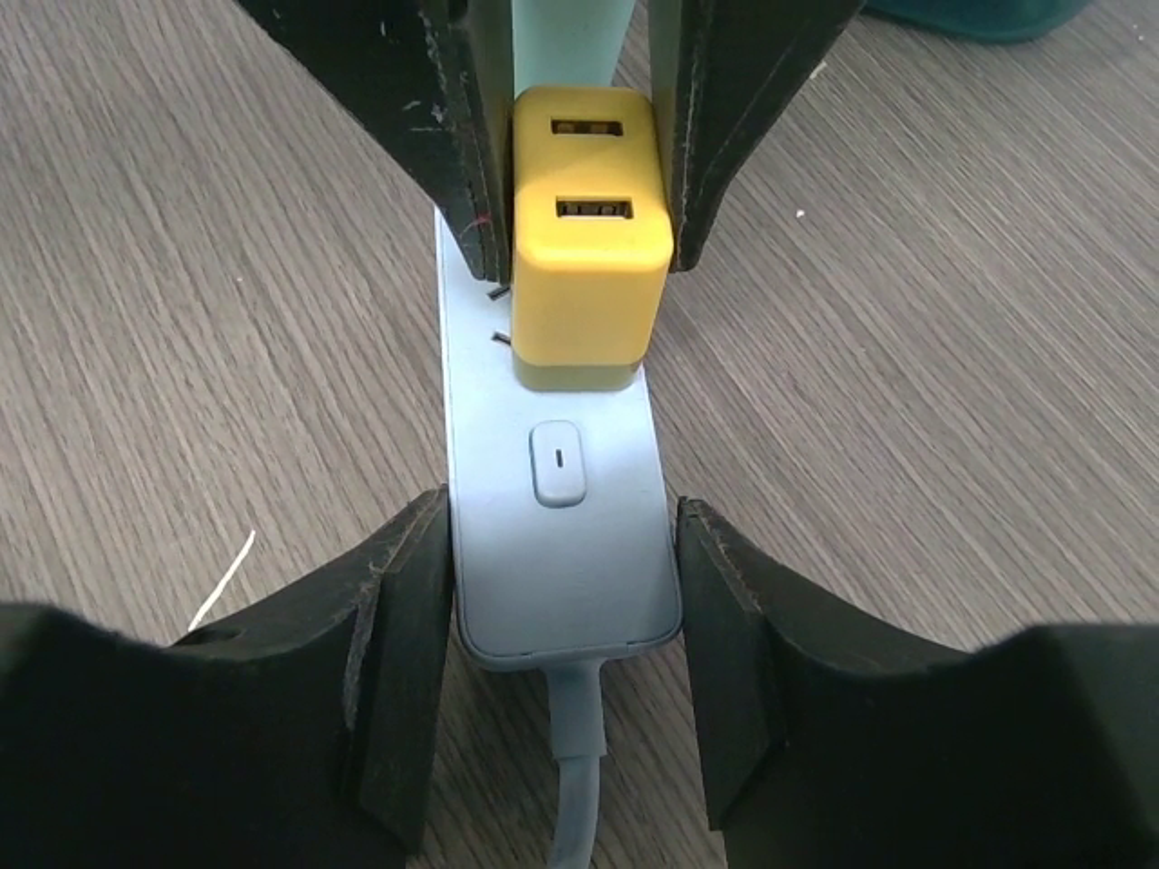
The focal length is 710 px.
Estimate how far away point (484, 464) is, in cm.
14.0
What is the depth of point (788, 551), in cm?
17.1
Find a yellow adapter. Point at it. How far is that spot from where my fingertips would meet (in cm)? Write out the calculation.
Where the fingertips would meet: at (568, 519), depth ≈ 14.9 cm
Yellow adapter: at (593, 225), depth ≈ 11.2 cm
Ahead = object depth - fingertip depth = 11.2 - 14.9 = -3.7 cm
Right of the fingertips ≈ 0.4 cm
Down from the fingertips ≈ -5.1 cm
Total distance = sqrt(ahead^2 + right^2 + down^2) = sqrt((-3.7)^2 + 0.4^2 + (-5.1)^2) = 6.3 cm
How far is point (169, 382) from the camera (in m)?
0.170
